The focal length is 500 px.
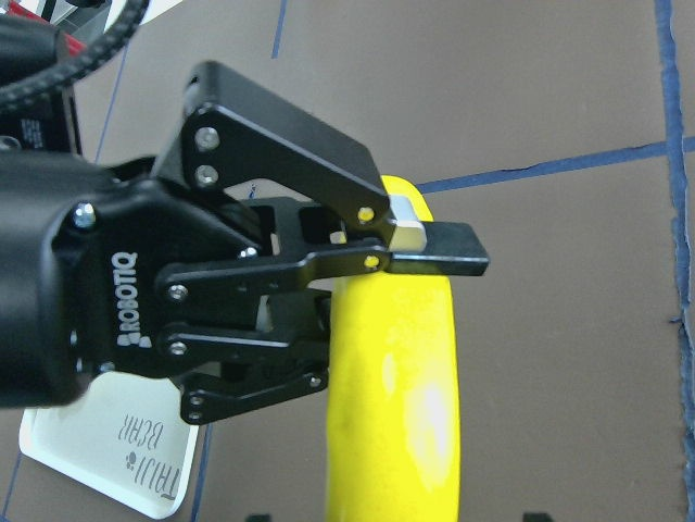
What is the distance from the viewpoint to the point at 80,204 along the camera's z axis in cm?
13.0

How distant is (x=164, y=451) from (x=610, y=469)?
0.43m

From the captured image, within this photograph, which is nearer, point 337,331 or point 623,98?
point 337,331

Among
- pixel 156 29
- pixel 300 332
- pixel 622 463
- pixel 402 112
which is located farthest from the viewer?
pixel 156 29

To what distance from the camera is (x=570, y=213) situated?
1.130ft

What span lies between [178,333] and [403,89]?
376 millimetres

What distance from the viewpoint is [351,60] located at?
52.2cm

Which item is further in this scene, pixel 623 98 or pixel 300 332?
pixel 623 98

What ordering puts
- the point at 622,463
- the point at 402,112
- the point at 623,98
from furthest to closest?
the point at 402,112
the point at 623,98
the point at 622,463

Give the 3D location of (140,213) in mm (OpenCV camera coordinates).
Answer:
(-55, -12, 133)

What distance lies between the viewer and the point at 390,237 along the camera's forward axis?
0.505 feet

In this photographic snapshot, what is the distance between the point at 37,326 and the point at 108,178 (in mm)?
43

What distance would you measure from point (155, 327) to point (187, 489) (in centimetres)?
40.7

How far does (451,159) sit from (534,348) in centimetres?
16.8

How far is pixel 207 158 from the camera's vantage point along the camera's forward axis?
12.9 cm

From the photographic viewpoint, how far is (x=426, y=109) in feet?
1.46

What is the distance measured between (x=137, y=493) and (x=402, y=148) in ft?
1.48

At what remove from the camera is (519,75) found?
0.40m

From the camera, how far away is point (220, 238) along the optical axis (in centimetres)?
14.2

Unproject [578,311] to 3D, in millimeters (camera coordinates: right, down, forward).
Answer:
(148, 34, 325)

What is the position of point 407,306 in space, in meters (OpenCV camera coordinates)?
(0.018, 0.014, 0.153)

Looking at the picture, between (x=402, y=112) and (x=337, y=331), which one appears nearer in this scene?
(x=337, y=331)

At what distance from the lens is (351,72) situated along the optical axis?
1.696 ft
